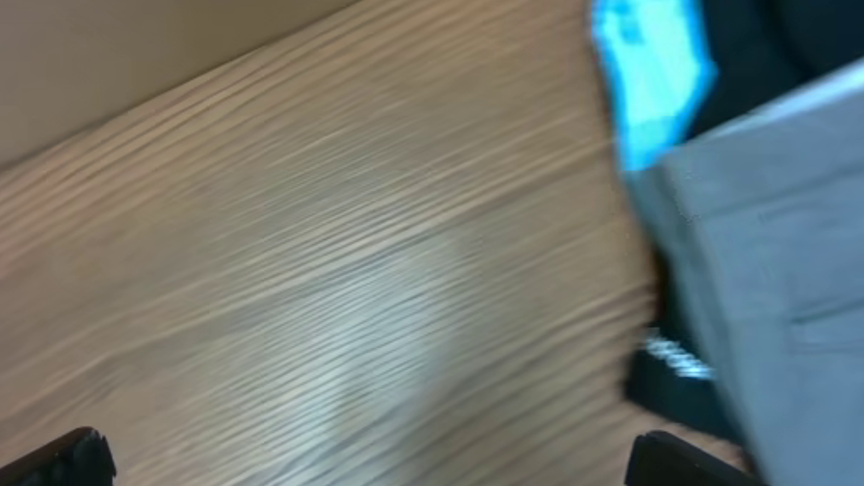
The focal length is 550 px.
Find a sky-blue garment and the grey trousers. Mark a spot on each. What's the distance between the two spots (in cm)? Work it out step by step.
Sky-blue garment: pixel (653, 55), depth ≈ 33.2 cm
Grey trousers: pixel (800, 244), depth ≈ 27.3 cm
Offset across the image ≈ 12.4 cm
Depth offset = 33.2 − 27.3 = 5.9 cm
Straight-line distance = √(offset across the image² + depth offset²) = √(12.4² + 5.9²) = 13.7 cm
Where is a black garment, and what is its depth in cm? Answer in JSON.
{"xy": [783, 2], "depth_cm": 32.3}
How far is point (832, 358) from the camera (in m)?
0.26
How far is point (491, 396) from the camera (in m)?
0.32
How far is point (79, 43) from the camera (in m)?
0.31
